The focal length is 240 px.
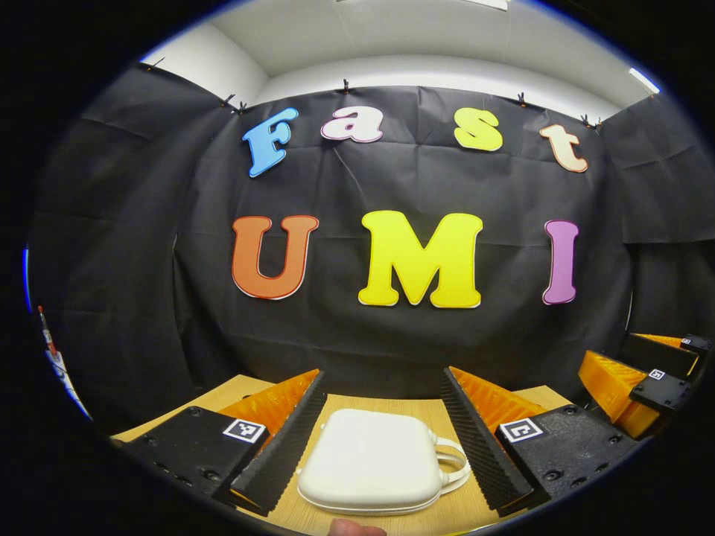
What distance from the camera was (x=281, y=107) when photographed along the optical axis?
718 millimetres

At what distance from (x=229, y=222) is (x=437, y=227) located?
26.55 inches

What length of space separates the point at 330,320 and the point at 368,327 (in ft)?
0.355

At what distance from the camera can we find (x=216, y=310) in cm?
68.4

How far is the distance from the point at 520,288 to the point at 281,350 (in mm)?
735

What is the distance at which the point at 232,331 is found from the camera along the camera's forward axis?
68.6 centimetres

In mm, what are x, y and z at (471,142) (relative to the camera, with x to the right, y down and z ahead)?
(355, -473, 602)

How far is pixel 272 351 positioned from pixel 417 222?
2.021 ft

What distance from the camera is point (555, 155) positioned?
0.531 metres

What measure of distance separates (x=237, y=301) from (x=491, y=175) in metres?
0.918

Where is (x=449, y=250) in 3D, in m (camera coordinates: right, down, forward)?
(0.243, -0.054, 0.591)

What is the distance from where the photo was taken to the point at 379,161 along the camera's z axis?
2.110 ft

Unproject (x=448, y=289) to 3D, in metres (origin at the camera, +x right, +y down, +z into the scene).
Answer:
(0.238, 0.064, 0.584)

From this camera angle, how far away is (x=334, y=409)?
1.782 feet

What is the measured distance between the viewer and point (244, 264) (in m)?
0.696

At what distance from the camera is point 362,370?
61.6 centimetres

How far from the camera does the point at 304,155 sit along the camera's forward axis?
68.5 centimetres

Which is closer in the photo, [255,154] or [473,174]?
[473,174]

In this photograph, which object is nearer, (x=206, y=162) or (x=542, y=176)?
(x=542, y=176)

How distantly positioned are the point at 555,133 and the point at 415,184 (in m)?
0.688

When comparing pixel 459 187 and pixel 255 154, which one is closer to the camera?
pixel 459 187
